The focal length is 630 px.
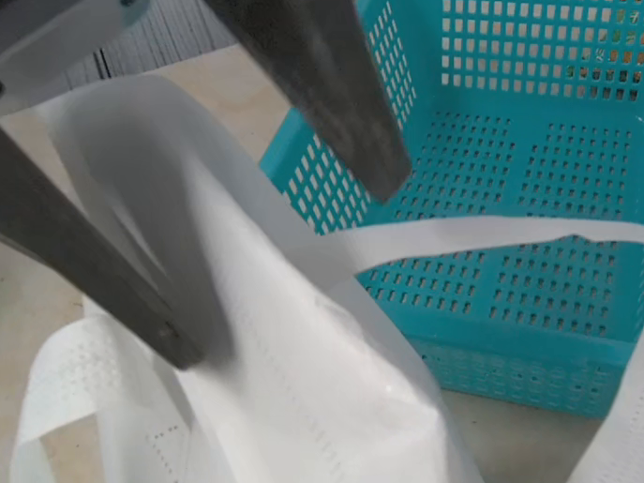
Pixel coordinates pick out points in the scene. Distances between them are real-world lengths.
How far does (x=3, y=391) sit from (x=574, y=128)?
1.515ft

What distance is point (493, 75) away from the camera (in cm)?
54.2

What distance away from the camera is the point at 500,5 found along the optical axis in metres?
0.516

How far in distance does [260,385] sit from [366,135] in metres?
0.055

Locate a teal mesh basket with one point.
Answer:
[573, 144]

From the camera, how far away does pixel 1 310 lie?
0.503 meters

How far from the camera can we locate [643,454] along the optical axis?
12.9 centimetres

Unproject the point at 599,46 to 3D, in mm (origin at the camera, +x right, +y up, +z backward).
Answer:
(220, 140, -498)

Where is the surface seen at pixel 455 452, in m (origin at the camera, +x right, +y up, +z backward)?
(0.022, -0.032, -0.097)

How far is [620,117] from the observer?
0.506 meters

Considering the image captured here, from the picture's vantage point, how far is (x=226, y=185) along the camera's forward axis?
14.3cm

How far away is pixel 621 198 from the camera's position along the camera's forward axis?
45.3 cm

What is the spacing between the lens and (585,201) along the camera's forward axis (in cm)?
45.6

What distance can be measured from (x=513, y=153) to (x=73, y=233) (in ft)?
1.441
